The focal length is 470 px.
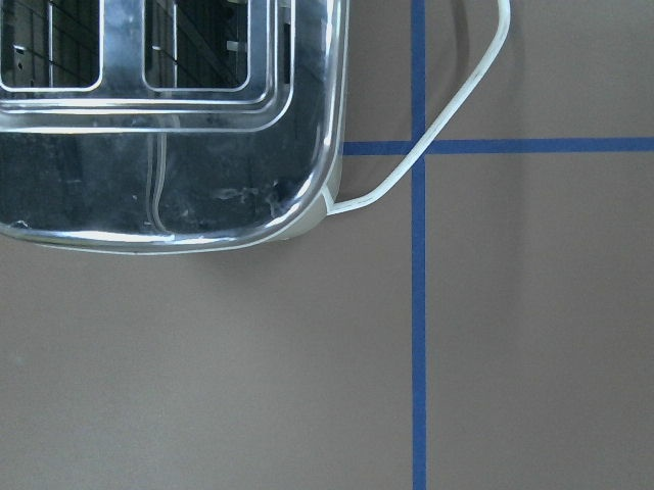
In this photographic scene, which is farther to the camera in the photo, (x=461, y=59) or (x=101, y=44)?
(x=461, y=59)

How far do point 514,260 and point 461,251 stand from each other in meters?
0.038

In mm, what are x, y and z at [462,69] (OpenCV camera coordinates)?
(96, -125, 335)

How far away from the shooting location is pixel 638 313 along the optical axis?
0.339 meters

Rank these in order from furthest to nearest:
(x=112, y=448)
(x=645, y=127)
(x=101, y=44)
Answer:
(x=112, y=448), (x=645, y=127), (x=101, y=44)

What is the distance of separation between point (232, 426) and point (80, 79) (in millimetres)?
256

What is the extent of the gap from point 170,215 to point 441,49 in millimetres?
252

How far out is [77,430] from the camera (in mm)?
359

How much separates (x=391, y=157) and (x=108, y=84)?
0.213m

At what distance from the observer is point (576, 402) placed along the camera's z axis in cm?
34.5

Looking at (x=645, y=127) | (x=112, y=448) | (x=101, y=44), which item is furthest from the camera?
(x=112, y=448)

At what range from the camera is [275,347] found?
13.81 inches

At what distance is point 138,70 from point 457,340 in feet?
0.899

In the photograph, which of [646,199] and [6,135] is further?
[646,199]

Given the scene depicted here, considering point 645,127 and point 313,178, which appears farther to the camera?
point 645,127

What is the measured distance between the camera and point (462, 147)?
0.338 m

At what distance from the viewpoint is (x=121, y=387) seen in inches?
14.03

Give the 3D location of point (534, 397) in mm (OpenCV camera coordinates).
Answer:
(152, 110, 346)

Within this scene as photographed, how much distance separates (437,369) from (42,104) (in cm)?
29.2

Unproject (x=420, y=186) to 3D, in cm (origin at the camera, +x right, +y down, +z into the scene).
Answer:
(6.7, -4.4, 34.1)

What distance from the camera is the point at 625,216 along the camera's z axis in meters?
0.336

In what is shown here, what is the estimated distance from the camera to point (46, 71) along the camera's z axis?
19.7 cm

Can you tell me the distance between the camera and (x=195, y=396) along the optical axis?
355mm
